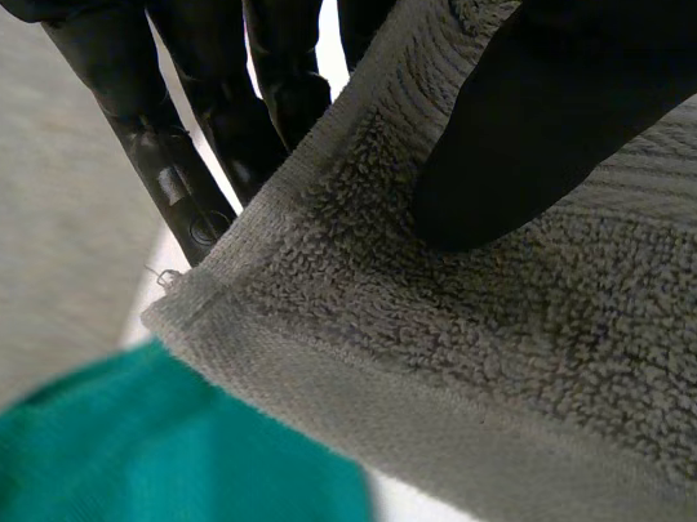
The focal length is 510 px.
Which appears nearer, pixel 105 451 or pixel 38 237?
pixel 105 451

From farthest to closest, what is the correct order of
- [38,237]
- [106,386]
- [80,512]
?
[38,237], [106,386], [80,512]

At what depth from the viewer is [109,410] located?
1.043 ft

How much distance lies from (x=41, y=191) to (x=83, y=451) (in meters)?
0.36

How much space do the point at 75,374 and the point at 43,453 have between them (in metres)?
0.09

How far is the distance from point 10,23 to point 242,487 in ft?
1.76

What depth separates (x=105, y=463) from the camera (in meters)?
0.28

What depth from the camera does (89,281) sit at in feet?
1.93

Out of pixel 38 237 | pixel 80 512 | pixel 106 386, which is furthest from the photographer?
pixel 38 237

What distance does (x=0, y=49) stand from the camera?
516 mm

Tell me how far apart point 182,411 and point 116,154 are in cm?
39.8

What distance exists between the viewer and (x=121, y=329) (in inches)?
24.13

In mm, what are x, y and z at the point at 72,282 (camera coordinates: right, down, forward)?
(-313, 25, 577)

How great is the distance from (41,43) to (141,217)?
204mm

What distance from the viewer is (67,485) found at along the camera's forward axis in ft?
0.93

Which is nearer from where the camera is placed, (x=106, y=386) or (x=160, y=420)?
(x=160, y=420)

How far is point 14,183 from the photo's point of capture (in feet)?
1.75

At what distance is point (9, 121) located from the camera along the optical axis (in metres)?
0.53

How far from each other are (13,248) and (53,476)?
33.9 cm

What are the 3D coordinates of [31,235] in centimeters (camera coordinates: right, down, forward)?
(-34.2, -2.8, 54.9)

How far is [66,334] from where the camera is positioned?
58.0cm

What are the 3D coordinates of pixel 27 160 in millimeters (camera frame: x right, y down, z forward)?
(-339, -106, 539)
